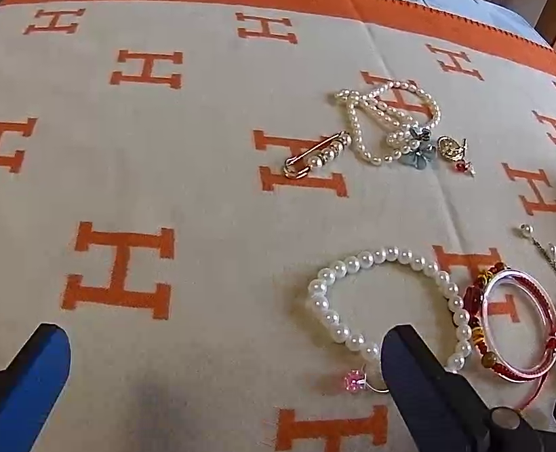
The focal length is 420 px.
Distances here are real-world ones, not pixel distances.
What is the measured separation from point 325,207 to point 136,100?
0.421 feet

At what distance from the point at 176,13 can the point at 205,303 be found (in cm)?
25.0

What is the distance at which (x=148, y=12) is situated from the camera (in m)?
0.297

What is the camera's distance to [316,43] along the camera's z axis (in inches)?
11.93

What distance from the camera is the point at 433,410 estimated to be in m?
0.084

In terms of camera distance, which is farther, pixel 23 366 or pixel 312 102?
pixel 312 102

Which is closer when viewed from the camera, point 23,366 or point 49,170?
point 23,366

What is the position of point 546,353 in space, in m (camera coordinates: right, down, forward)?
(0.143, 0.066, 0.179)

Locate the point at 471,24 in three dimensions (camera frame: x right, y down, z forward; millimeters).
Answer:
(234, -230, 409)

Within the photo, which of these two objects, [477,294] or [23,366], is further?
[477,294]

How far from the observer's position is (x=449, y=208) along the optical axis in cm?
22.5

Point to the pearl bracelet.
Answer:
(386, 307)

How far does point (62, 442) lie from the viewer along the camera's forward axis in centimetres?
12.3

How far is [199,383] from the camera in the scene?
0.148 metres

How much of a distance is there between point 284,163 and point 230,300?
84 mm

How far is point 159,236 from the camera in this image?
182mm

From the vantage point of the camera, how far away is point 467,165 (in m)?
0.246

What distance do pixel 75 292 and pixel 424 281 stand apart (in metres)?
0.160
